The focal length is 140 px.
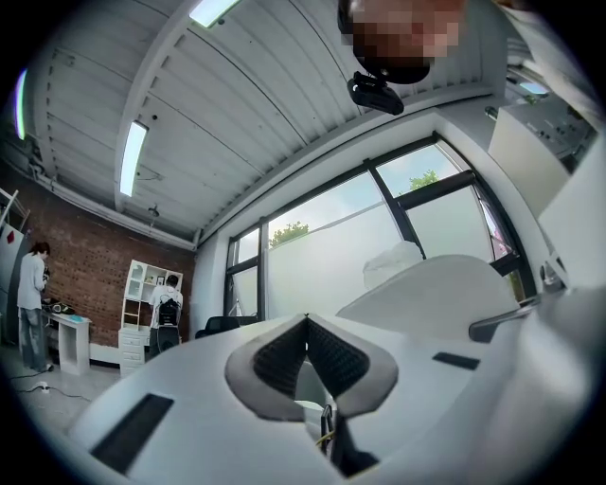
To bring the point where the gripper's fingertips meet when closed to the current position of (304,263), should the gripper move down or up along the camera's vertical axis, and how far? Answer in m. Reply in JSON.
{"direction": "down", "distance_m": 0.190}

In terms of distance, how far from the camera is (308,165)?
5.057ft

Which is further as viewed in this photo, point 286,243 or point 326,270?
point 286,243

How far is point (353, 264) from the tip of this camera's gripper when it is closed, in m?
1.25

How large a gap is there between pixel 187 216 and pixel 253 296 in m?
2.01

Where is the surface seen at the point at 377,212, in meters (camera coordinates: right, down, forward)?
(0.720, -0.287, 1.274)

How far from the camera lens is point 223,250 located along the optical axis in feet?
7.98

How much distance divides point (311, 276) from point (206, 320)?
6.121ft

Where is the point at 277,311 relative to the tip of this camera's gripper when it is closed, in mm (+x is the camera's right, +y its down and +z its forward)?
(-306, 766, 1464)

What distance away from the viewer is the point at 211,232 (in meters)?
2.54

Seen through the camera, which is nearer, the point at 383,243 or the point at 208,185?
the point at 383,243

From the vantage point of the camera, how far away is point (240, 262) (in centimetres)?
222.0

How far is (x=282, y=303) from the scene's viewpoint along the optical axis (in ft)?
5.16

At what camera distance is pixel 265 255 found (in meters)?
1.95

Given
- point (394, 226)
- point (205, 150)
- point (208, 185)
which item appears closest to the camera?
point (394, 226)

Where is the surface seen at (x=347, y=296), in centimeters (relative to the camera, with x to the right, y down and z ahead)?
(39.5, 48.5, 120.2)

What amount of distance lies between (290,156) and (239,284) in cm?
208.1

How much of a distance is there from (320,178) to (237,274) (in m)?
2.01

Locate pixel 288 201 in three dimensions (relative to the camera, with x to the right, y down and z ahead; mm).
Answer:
(-208, -579, 1959)

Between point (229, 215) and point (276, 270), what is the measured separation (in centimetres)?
127.3

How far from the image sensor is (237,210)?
212.6 cm

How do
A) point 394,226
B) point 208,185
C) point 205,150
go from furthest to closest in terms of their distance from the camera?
point 208,185
point 205,150
point 394,226

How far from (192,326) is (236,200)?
98.43 inches

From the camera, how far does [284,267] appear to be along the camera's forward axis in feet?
5.68

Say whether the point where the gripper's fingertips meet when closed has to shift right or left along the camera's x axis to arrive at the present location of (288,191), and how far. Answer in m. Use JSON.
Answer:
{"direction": "left", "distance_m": 0.201}

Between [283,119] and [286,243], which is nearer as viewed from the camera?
[283,119]

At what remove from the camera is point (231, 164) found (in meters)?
1.58
